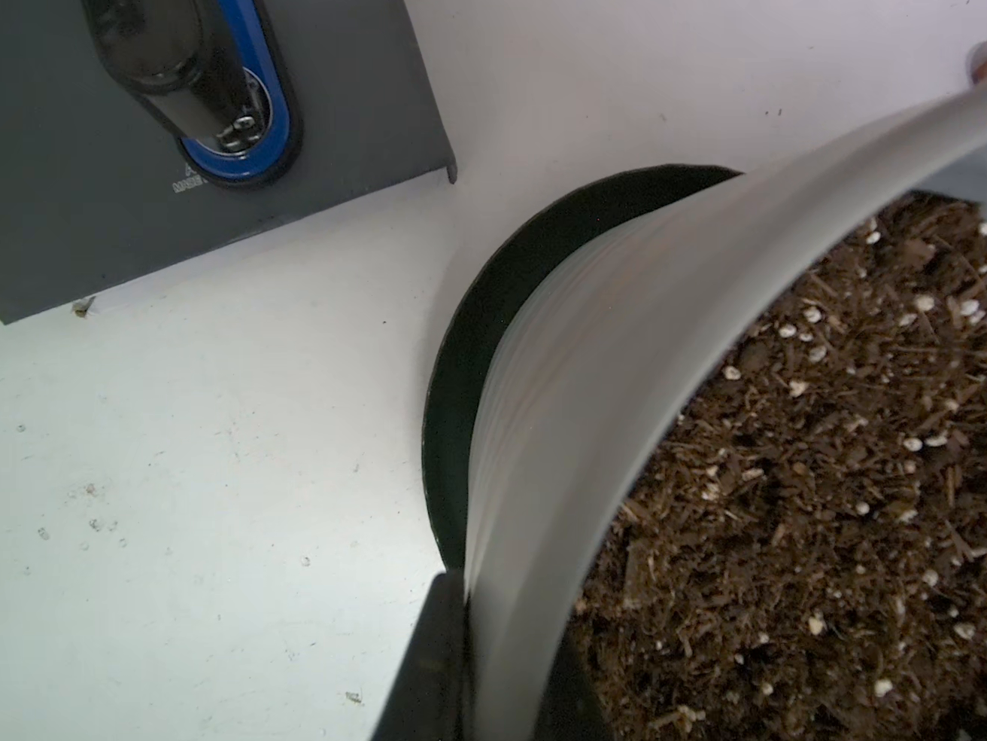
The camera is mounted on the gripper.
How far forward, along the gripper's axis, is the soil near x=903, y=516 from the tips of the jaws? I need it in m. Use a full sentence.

The soil near x=903, y=516 lies ahead of the gripper tips, along the gripper axis, by 0.057 m.

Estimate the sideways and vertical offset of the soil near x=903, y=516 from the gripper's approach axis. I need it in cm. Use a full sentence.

The in-plane displacement from the gripper axis to the soil near x=903, y=516 amounts to 13.3 cm right and 4.2 cm down.

